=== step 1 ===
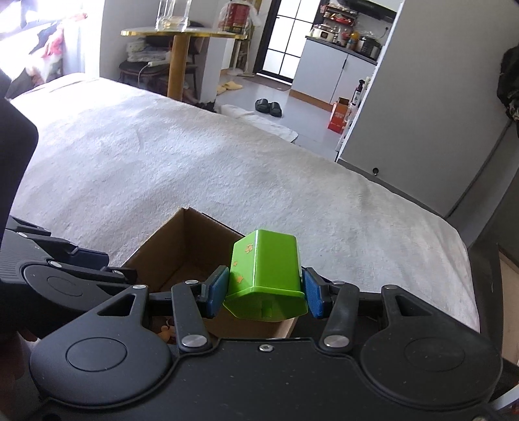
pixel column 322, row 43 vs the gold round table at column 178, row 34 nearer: the gold round table at column 178, row 34
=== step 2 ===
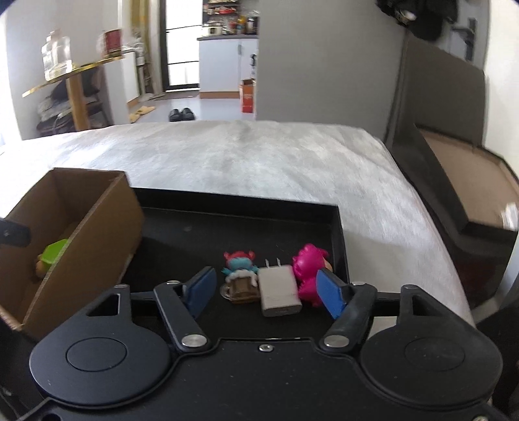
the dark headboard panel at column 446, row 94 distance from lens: 52.8 cm
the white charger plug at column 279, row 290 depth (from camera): 21.6 cm
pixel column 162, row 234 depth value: 28.5 cm
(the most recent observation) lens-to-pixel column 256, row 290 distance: 22.1 cm
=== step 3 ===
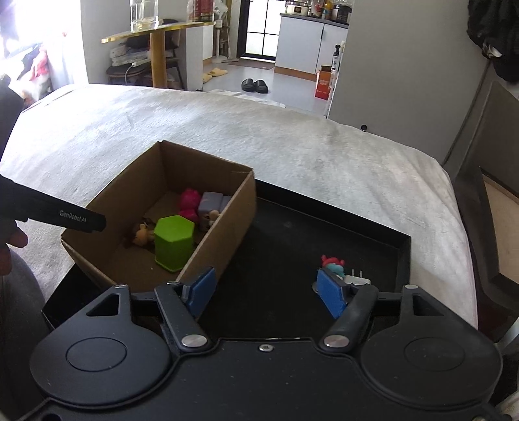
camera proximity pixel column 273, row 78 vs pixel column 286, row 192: pixel column 286, row 192
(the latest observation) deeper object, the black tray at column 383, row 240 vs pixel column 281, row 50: pixel column 281, row 50
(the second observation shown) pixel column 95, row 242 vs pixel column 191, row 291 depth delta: 8.3 cm
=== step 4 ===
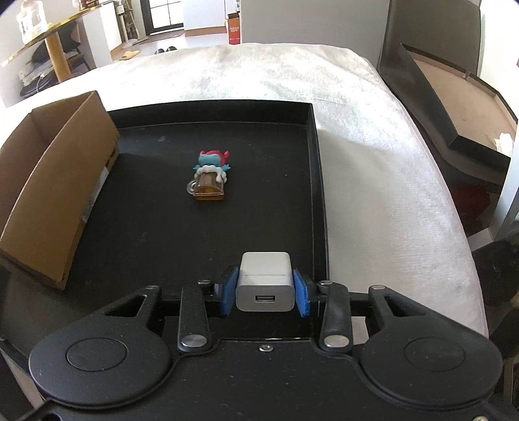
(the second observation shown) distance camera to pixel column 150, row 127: 60.8 cm
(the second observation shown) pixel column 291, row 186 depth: 38.5 cm
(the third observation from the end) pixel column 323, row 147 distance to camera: 49.3 cm
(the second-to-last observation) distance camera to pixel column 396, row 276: 30.6 cm
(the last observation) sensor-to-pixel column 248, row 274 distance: 12.8 cm
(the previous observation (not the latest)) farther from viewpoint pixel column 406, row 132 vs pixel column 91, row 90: pixel column 406, row 132
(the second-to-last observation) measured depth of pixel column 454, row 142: 120.4 cm
